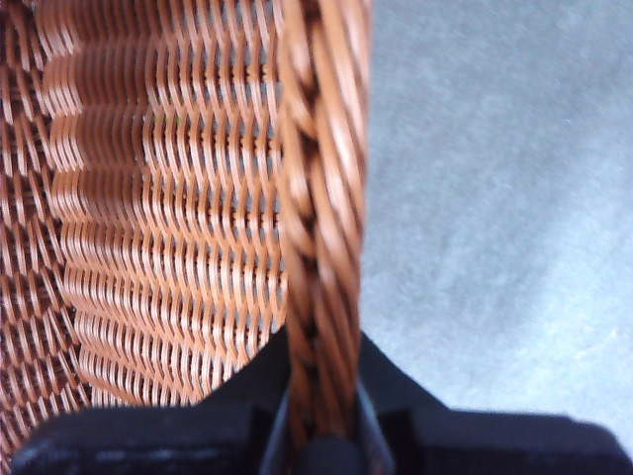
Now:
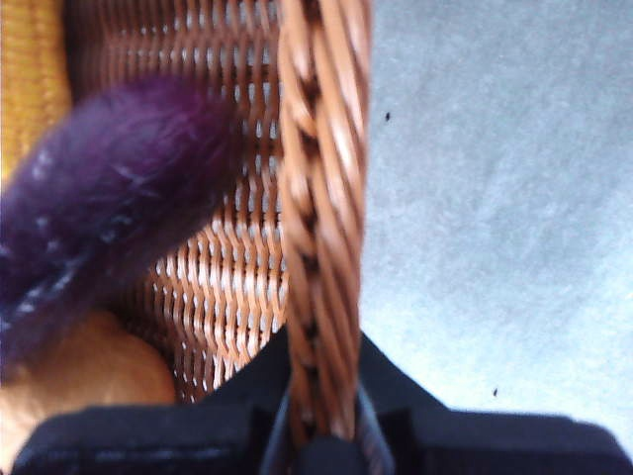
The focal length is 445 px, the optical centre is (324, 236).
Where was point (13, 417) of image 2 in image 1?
out of view
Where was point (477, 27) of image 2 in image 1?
[427, 119]
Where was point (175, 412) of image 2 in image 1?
on the gripper
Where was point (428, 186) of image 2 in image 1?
[390, 259]
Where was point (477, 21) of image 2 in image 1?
[426, 114]
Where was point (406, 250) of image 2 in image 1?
[371, 320]
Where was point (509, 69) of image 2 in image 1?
[457, 156]
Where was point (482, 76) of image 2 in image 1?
[433, 161]
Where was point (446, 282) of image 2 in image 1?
[411, 350]
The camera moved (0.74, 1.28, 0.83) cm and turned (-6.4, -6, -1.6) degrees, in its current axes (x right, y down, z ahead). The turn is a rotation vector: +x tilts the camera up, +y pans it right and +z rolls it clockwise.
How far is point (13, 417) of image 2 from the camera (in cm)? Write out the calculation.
Same point in image 1: out of view, so can't triangulate
Estimated depth: about 15.5 cm
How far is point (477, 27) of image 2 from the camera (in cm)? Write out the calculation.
Same point in image 1: (427, 119)
Lens distortion: small
Without the rotation = (427, 119) rotated by (6.4, 6, 1.6) degrees = (487, 63)
Parallax in y = 63 - 27 = 36 px
Pixels from centre = 63 - 236 = -173 px
Depth = (focal length * move down - pixels from centre * move ahead) / parallax = (445 * 1.28 - (-173) * 0.83) / 36 = (569.6 - (-143.59)) / 36 = 713.19 / 36 = 19.8 cm
